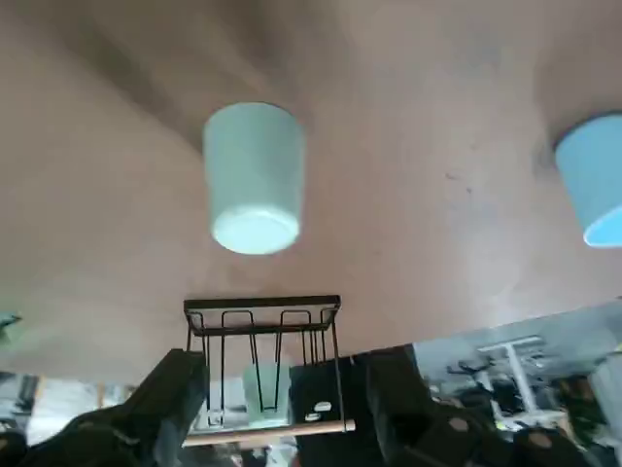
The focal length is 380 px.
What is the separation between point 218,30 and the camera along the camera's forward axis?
0.207 m

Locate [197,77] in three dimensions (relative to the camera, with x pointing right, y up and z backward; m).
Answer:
(-0.072, 0.099, -0.230)

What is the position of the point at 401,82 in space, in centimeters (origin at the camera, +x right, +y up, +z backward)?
(5.8, 10.3, -24.7)

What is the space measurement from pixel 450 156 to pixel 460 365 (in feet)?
17.443

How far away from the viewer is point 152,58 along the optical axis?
217mm

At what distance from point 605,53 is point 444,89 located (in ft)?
0.340

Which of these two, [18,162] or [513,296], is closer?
[18,162]

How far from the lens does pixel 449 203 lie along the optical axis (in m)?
0.378

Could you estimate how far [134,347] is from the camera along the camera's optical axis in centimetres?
68.9

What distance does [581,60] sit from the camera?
24.7 cm

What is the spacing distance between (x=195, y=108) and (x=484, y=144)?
22.6 centimetres

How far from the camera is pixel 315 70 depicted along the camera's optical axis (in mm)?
234

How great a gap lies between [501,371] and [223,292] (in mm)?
5921

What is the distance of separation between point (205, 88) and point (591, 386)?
24.352 ft

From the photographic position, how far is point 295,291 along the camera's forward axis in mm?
531

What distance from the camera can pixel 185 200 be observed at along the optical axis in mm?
333

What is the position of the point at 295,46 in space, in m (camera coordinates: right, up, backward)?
(-0.011, 0.112, -0.219)

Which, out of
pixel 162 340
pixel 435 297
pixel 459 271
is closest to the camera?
pixel 459 271

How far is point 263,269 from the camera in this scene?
1.512 feet

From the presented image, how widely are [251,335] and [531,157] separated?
498 millimetres

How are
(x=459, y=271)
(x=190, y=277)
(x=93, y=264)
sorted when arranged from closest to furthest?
(x=93, y=264)
(x=190, y=277)
(x=459, y=271)

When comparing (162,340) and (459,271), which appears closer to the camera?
(459,271)
